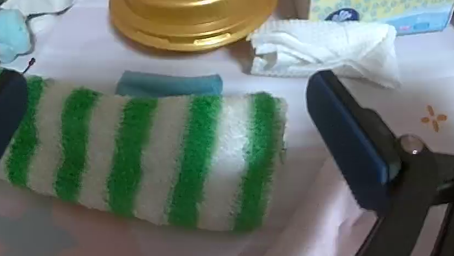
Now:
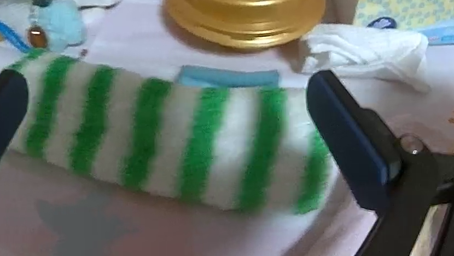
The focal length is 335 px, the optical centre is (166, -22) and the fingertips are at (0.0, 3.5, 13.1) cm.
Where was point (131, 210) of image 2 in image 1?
[70, 224]
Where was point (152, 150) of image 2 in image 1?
[82, 162]
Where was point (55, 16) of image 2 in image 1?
[1, 27]
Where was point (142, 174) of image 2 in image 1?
[76, 187]
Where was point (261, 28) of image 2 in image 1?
[202, 29]
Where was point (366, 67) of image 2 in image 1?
[322, 66]
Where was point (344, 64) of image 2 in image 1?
[296, 64]
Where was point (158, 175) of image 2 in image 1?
[90, 188]
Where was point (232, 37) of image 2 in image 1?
[171, 40]
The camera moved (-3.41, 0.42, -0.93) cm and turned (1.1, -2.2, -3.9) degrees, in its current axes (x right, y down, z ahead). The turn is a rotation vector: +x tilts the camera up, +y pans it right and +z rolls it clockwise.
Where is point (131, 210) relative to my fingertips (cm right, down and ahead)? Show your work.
Same point in image 1: (70, 224)
Lens distortion: too large to triangulate
Depth ≈ 14.2 cm
Right of the camera ≈ -1.8 cm
Down from the camera ≈ 12.0 cm
Offset = (right, down, depth) - fingertips = (-1.8, 12.0, 14.2) - (0.0, 3.5, 13.1) = (-1.8, 8.5, 1.1) cm
Is that point where the fingertips would close? no
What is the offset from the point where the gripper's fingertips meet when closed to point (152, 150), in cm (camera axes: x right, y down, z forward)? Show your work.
Same point in image 1: (82, 162)
Lens distortion: too large to triangulate
Depth ≈ 14.9 cm
Right of the camera ≈ -0.7 cm
Down from the camera ≈ 8.4 cm
Offset = (right, down, depth) - fingertips = (-0.7, 8.4, 14.9) - (0.0, 3.5, 13.1) = (-0.7, 4.9, 1.8) cm
Is that point where the fingertips would close? no
